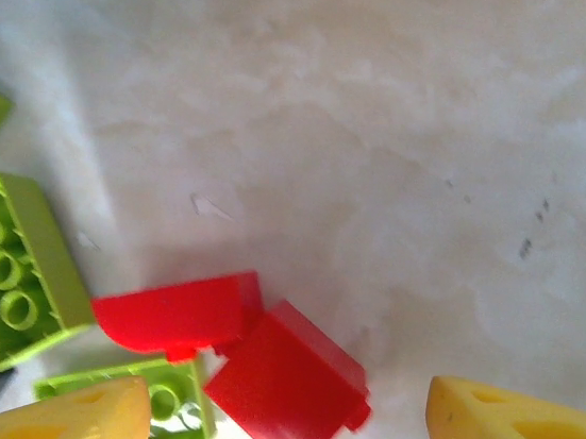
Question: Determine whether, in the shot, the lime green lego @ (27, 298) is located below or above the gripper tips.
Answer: above

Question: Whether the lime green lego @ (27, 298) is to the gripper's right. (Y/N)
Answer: N

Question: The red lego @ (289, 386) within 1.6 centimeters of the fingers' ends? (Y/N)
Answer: N

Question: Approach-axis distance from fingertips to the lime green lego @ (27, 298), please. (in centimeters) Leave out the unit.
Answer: 5.3

